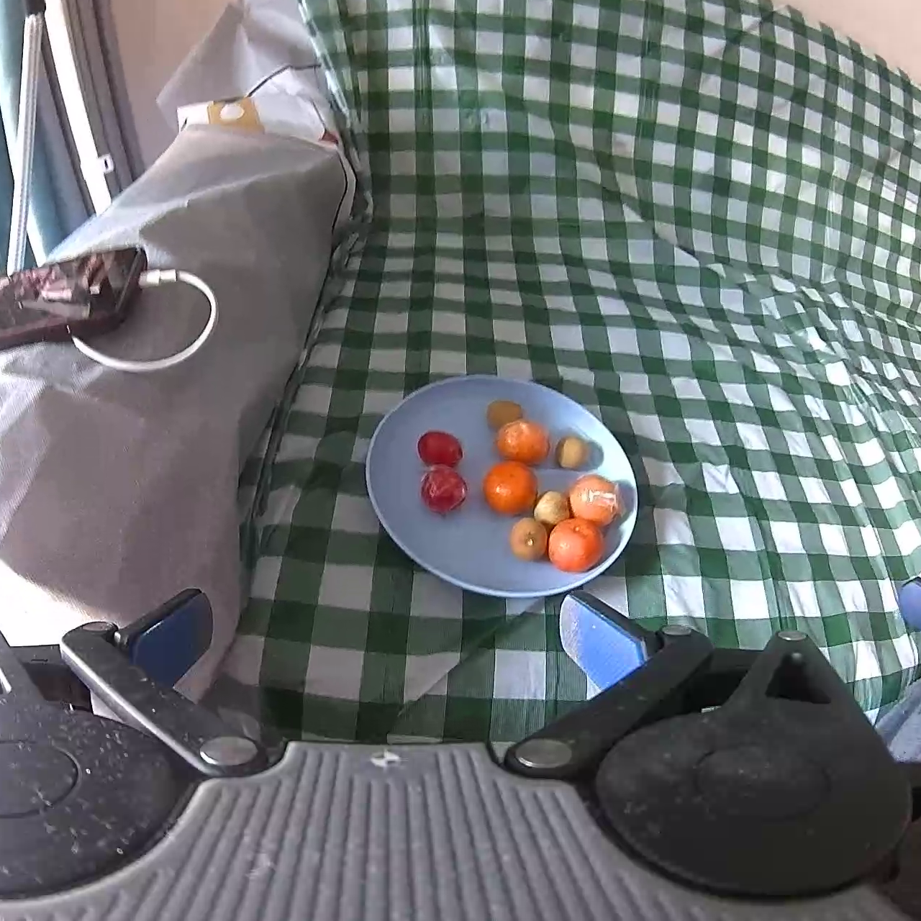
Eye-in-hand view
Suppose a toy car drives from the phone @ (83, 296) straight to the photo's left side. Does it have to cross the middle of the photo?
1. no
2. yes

1

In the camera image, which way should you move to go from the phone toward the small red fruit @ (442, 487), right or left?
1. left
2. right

2

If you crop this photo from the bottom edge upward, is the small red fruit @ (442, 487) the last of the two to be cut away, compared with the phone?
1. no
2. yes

1

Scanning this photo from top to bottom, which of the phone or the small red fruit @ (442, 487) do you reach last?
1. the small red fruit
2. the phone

1

